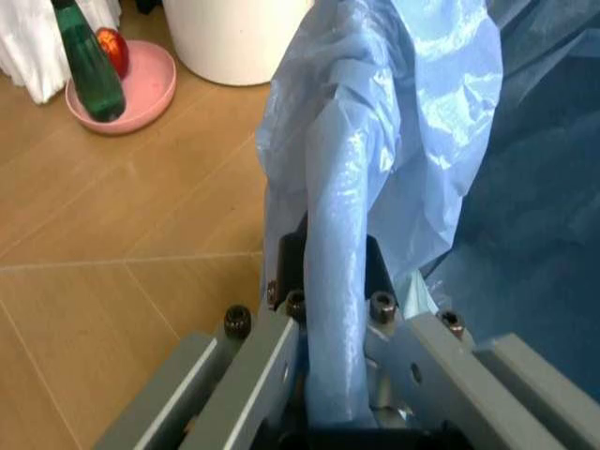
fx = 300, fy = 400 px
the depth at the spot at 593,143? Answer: 16.2 centimetres from the camera.
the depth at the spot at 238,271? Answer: 47.3 centimetres from the camera.
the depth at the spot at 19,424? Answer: 37.0 centimetres from the camera.
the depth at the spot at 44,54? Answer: 56.9 centimetres from the camera.
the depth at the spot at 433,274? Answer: 25.2 centimetres from the camera.
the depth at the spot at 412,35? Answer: 10.8 centimetres from the camera.
